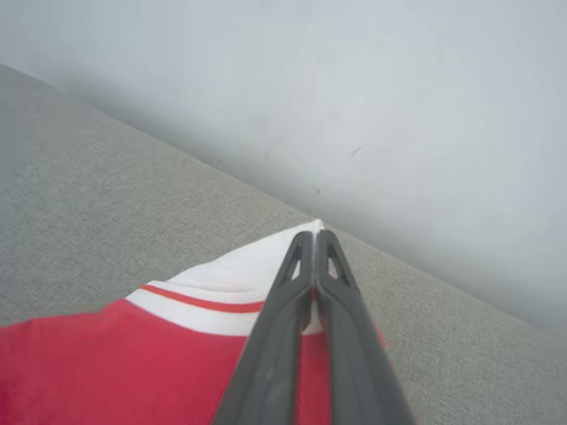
[request] Point (389,266) from point (38,269), distance? (Unit: millimeters)
[reply] 272 millimeters
[request] i need the depth for point (121,173)
(Unit: millimeters)
[reply] 308 millimeters
[request] Find out if point (20,193) is farther than 100 millimeters from the camera
[reply] Yes
[request] Not the pixel distance, the real one: how far is point (299,71) from point (370,52)? (Unit: millimeters)
[reply] 85 millimeters
[request] Pick the nearer of point (38,269) and point (299,71).
[reply] Point (38,269)
